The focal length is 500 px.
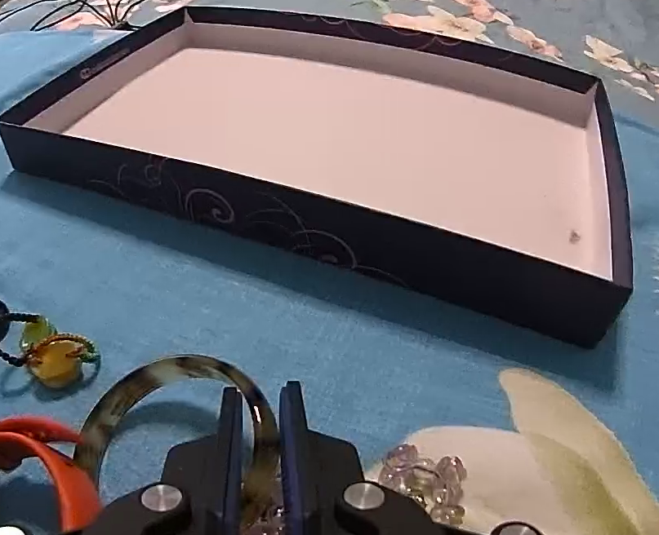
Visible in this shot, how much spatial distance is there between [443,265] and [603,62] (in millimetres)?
683

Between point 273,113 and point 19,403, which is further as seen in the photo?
point 273,113

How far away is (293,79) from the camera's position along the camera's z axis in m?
0.30

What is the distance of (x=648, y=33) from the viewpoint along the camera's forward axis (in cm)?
78.1

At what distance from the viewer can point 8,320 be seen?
0.16 m

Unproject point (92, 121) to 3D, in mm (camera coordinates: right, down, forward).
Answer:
(-141, -91, 271)

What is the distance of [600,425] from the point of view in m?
0.14

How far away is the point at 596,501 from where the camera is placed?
0.12 meters

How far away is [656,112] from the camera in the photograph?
1.607ft

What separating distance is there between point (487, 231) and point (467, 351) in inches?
2.52

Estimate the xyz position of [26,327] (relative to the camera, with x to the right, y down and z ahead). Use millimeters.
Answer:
(-108, 21, 156)

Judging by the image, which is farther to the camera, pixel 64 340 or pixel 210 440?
pixel 64 340

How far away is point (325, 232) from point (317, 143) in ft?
0.28

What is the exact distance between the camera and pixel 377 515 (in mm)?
74

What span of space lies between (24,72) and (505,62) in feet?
1.19

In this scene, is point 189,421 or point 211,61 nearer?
point 189,421

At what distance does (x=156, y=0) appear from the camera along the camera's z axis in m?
0.81
